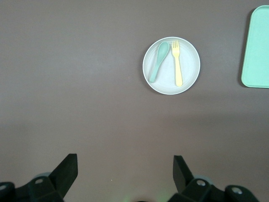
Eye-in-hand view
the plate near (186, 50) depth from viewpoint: 23 inches
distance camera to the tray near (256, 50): 22 inches
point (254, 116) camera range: 23 inches
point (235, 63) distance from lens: 23 inches
